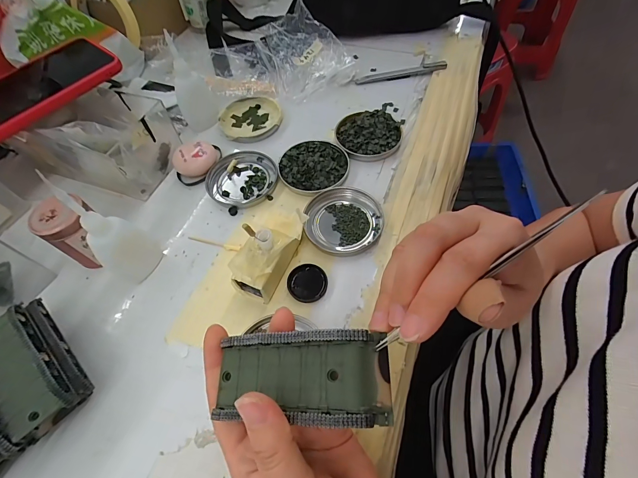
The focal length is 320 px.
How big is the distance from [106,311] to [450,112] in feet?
1.435

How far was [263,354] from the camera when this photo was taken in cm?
17.7

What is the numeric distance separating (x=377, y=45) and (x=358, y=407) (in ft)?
1.710

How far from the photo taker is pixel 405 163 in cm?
35.6

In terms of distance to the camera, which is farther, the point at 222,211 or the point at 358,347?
the point at 222,211

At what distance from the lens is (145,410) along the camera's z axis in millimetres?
246

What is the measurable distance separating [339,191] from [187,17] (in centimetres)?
46.2

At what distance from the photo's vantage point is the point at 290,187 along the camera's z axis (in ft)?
1.142

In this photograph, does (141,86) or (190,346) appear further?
(141,86)

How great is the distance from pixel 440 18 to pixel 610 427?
2.172 feet

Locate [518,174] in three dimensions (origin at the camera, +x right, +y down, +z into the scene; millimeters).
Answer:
(621, -200, 989)

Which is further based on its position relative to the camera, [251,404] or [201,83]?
[201,83]

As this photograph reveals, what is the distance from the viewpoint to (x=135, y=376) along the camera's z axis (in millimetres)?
259

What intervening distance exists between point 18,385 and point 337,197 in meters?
0.292

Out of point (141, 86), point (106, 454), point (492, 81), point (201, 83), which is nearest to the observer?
point (106, 454)

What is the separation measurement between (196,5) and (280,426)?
62.6 cm

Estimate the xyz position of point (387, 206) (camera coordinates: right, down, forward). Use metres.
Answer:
(0.071, -0.034, 0.331)

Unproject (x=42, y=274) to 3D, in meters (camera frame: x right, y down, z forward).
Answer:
(-0.275, 0.035, 0.316)

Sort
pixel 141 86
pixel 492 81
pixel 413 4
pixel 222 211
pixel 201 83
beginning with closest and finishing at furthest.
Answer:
pixel 222 211 < pixel 201 83 < pixel 141 86 < pixel 413 4 < pixel 492 81

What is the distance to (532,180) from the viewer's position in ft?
3.206

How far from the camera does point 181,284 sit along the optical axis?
301 millimetres

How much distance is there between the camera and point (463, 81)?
0.426 meters

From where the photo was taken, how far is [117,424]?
0.241 metres
